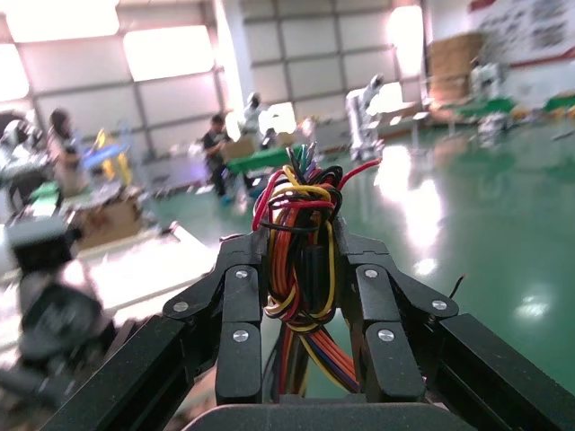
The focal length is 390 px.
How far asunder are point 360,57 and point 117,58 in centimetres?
361.3

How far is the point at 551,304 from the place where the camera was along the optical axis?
1.980 metres

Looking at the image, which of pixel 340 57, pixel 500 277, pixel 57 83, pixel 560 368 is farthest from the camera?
pixel 340 57

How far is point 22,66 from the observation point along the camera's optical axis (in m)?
4.518

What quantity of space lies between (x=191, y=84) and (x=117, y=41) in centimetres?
104.9

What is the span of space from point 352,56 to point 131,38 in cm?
326.7

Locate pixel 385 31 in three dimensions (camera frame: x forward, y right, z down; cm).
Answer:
(628.1, 155.2, -291.3)

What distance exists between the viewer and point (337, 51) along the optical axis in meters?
6.085

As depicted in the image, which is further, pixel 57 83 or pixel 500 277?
pixel 57 83

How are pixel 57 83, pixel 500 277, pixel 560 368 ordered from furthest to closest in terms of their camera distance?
pixel 57 83 → pixel 500 277 → pixel 560 368

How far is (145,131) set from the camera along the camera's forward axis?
5.215 metres

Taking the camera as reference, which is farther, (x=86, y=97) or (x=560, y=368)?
(x=86, y=97)

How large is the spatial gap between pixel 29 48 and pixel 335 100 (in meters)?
4.186

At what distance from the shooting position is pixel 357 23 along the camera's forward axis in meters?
6.106

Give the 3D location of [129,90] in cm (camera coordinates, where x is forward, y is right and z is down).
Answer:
(505.0, -206.8, -164.0)

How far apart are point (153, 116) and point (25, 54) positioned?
62.55 inches

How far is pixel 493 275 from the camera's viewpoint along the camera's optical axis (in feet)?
7.606

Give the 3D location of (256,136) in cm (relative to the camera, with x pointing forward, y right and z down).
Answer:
(458.7, -36.8, -92.8)

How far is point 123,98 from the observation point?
503.3 centimetres

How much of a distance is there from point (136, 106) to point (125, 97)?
16.9cm

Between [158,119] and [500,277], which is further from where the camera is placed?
[158,119]

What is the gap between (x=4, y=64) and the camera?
14.556ft

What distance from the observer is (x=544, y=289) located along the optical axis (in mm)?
2107
